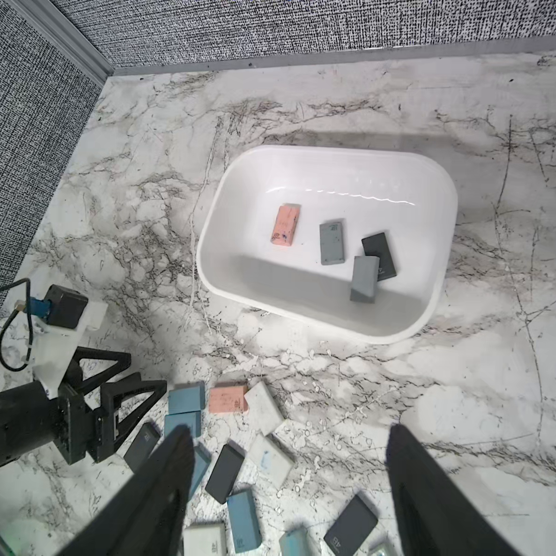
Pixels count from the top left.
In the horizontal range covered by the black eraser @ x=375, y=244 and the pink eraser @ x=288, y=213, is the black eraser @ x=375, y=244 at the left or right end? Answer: Right
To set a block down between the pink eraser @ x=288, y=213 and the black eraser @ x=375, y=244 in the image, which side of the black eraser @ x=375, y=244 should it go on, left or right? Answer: Left
